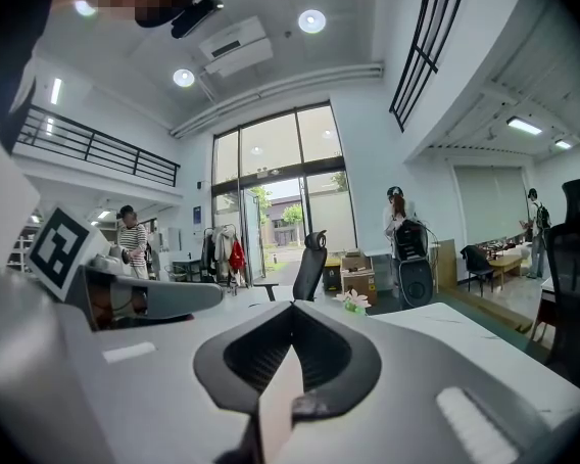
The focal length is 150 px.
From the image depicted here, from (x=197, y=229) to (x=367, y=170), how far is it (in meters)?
4.011

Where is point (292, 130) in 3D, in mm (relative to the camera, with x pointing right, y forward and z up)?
(57, 3247, 2422)

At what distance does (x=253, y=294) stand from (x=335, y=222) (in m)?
2.160

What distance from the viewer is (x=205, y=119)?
3204 mm

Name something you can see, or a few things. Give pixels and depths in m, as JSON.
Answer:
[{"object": "plant", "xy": [352, 300], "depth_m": 0.423}]

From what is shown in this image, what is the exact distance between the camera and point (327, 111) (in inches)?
118.45

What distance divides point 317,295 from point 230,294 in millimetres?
1716

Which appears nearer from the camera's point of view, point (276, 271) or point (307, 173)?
point (307, 173)

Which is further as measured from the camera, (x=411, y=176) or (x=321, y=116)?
(x=321, y=116)

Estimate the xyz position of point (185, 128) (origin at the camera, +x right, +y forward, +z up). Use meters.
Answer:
(-3.045, 3.410, 2.967)

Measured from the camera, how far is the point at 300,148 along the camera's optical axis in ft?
10.414

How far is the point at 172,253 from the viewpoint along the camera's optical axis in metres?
3.376

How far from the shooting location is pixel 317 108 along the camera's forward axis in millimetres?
3082

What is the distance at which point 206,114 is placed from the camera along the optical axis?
123.98 inches

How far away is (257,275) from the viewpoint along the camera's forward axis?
12.130 feet

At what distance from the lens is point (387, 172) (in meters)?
2.443

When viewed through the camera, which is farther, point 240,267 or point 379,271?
point 240,267

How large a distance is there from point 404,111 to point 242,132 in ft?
12.657
